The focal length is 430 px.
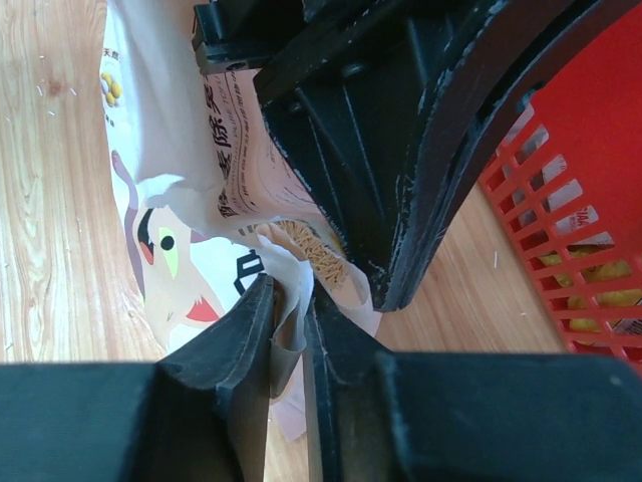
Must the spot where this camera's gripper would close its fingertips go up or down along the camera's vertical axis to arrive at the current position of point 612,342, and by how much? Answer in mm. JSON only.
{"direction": "down", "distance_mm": 38}

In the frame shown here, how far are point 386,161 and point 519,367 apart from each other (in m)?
0.09

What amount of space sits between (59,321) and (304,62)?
0.939 feet

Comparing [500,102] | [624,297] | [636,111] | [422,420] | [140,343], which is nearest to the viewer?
[422,420]

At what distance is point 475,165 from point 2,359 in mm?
337

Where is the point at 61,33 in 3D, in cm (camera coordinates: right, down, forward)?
(-23.5, -18.8, 36.9)

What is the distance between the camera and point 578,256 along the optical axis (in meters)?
0.25

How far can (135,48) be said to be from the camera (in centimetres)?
11.5

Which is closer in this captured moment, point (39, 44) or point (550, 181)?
point (550, 181)

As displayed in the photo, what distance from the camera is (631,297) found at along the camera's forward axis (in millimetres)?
224

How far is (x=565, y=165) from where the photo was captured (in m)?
0.23

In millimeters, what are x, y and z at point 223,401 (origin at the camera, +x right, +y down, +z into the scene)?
(-14, 23, 60)

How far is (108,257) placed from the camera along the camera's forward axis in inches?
12.34

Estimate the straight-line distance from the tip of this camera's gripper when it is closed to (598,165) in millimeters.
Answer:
161

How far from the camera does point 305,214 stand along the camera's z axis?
5.93 inches

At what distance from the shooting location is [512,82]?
95mm

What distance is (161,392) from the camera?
3.8 centimetres

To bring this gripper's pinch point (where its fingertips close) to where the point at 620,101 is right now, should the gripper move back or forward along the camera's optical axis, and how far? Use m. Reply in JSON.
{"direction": "forward", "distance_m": 0.029}

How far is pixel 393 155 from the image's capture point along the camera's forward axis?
0.11m

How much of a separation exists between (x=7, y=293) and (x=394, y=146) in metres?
0.32

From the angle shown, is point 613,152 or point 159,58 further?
point 613,152

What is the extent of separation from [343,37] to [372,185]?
4.3cm

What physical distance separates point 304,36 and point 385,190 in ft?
0.15

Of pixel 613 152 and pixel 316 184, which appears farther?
pixel 613 152

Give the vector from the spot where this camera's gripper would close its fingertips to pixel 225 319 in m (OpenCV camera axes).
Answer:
(-0.006, 0.002, -0.046)

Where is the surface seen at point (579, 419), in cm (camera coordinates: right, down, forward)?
(1.9, 1.3, 3.3)

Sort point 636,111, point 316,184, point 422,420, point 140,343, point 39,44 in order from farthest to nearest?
point 39,44, point 140,343, point 636,111, point 316,184, point 422,420
